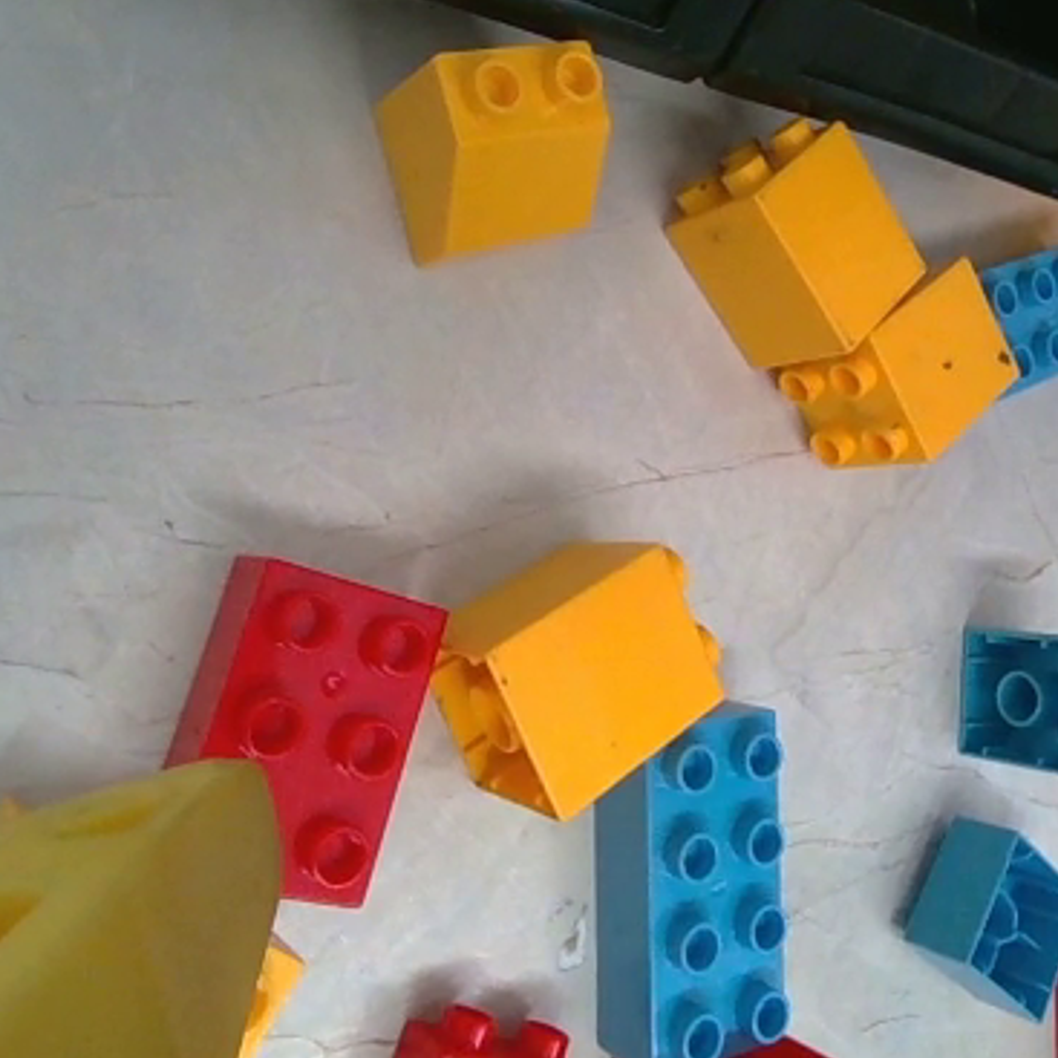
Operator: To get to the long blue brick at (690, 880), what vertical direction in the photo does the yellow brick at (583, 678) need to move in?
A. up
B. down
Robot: B
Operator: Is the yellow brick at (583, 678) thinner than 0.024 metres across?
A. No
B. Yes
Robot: A
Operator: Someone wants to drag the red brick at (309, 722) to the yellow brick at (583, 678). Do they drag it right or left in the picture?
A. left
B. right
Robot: B
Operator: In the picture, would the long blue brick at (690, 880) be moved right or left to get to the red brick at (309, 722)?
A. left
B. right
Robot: A
